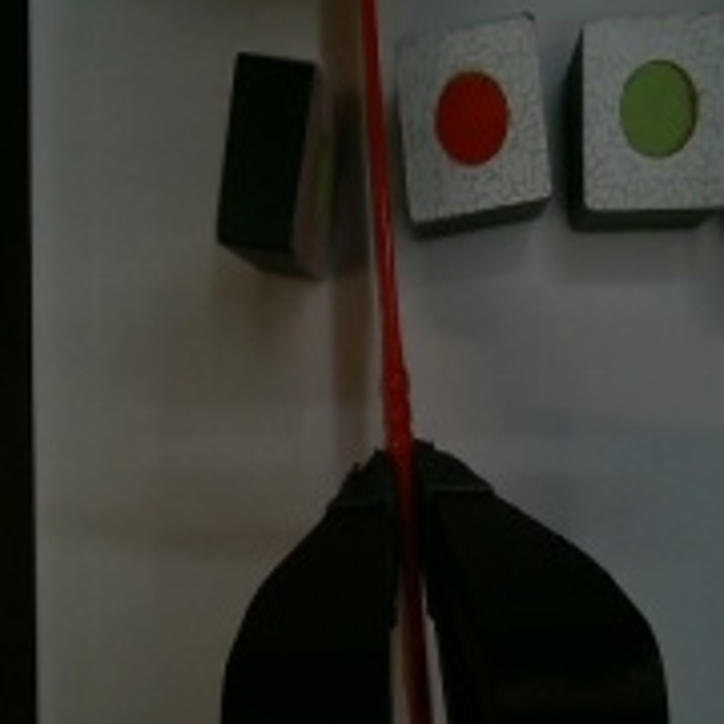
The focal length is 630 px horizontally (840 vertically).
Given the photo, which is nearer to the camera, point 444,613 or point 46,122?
point 444,613

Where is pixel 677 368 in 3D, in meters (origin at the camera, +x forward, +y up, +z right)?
(0.157, -0.001, 0.080)

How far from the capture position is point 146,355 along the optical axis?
0.179 metres

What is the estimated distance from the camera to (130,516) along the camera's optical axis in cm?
17.8

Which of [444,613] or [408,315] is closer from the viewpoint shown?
[444,613]

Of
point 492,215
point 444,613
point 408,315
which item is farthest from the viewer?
point 408,315

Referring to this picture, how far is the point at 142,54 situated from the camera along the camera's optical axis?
18.2cm

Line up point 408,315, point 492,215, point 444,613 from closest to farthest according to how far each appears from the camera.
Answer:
point 444,613 → point 492,215 → point 408,315

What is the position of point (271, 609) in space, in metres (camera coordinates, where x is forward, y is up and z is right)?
(0.082, -0.025, -0.012)

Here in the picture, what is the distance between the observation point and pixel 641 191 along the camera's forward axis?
138 mm

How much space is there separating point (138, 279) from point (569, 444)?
12.3 cm

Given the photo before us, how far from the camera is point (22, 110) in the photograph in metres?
0.187

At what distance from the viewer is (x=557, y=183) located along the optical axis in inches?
6.42

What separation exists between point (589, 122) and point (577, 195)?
0.014 meters

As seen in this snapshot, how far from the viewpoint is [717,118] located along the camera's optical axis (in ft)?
0.444

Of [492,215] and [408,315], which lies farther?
[408,315]

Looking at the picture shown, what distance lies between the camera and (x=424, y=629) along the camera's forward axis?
111 millimetres

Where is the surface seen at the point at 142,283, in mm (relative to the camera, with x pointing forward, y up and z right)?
(180, 16, -62)

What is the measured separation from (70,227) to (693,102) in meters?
0.164

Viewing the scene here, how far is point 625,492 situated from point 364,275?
0.080 metres

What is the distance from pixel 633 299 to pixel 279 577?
0.370 ft

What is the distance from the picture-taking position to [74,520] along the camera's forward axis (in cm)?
18.0

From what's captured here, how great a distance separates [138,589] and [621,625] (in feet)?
0.465
